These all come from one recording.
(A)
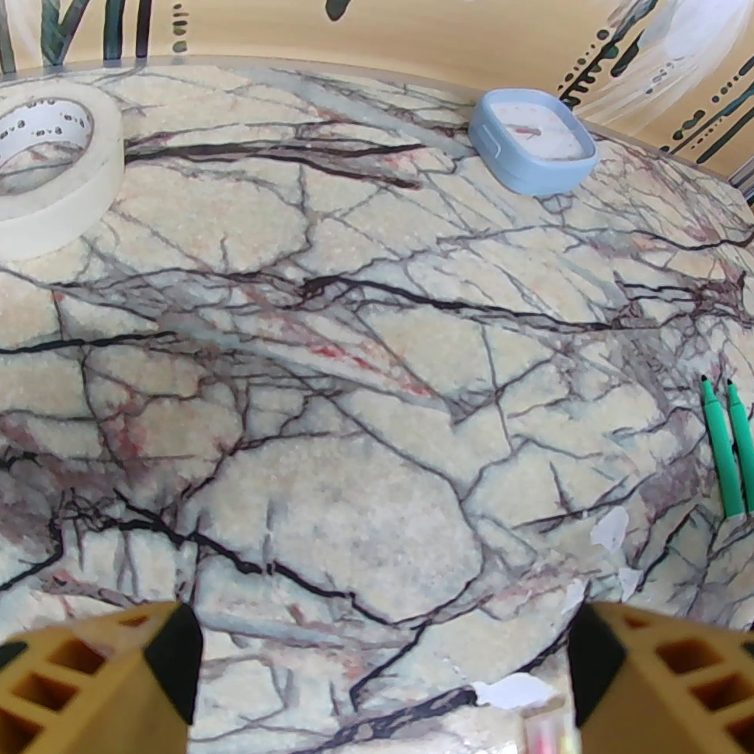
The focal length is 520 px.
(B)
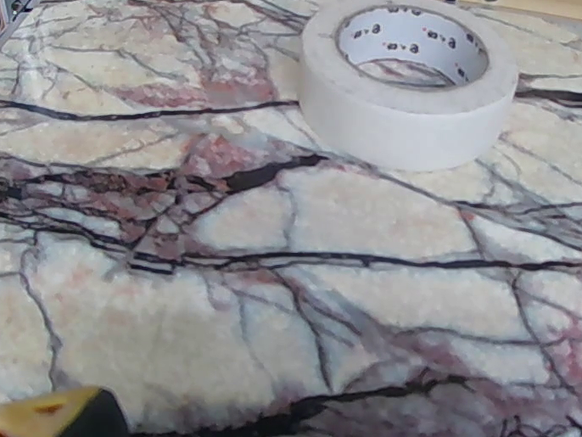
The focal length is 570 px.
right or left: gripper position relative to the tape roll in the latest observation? Left.
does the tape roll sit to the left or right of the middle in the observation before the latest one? Left.
